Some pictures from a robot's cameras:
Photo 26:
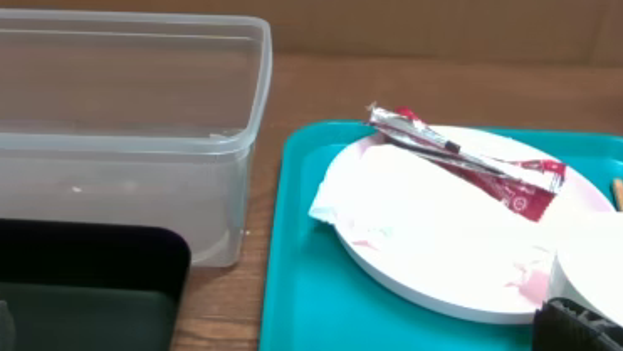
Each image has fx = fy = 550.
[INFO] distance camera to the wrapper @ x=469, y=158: 38.9 cm.
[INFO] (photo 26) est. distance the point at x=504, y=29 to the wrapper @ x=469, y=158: 27.6 cm.
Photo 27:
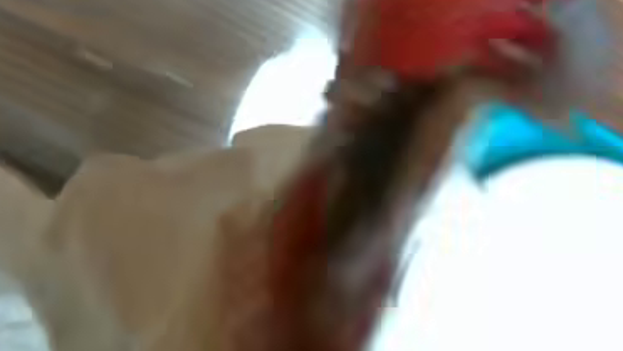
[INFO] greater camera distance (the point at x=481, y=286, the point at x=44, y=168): The point at x=481, y=286.
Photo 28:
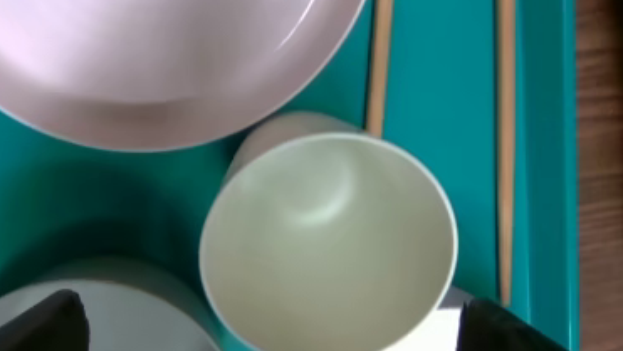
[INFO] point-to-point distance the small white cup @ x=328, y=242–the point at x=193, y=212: 6.2 cm.
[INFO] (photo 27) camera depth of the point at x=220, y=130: 27.4 cm.
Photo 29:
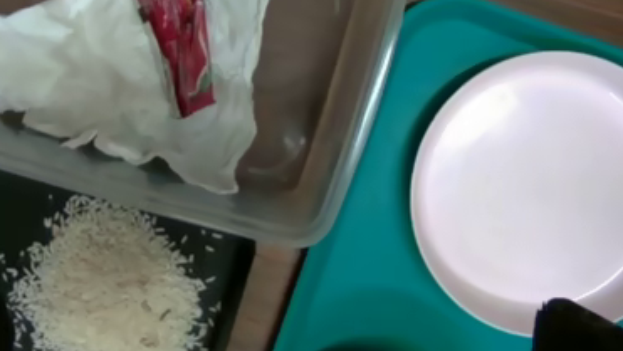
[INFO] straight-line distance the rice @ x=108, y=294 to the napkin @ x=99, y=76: 14.6 cm.
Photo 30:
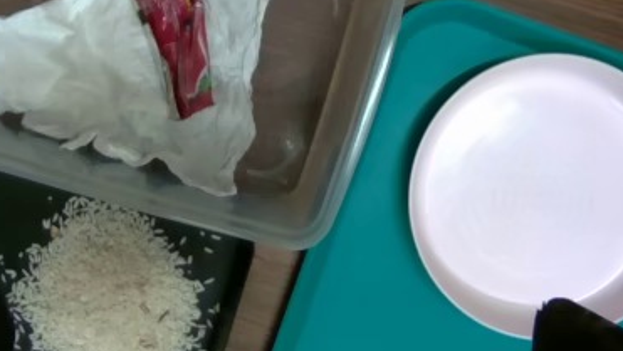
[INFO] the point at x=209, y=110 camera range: 35.1 cm.
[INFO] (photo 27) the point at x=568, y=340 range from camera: 35.0 cm.
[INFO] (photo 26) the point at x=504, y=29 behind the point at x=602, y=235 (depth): 35.7 cm.
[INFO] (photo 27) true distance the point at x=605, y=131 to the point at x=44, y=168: 30.1 cm.
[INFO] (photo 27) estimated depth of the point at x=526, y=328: 34.1 cm.
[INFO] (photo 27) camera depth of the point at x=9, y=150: 25.6 cm.
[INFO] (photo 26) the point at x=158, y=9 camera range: 59.3 cm.
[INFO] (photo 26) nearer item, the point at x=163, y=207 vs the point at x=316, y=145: The point at x=163, y=207.
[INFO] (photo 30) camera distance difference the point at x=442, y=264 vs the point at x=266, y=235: 10.1 cm.
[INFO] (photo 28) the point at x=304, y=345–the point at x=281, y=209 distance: 7.7 cm.
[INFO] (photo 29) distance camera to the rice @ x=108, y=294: 36.5 cm.
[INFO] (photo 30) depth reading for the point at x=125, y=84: 33.4 cm.
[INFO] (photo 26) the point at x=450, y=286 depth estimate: 32.6 cm.
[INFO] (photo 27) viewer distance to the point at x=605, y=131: 31.4 cm.
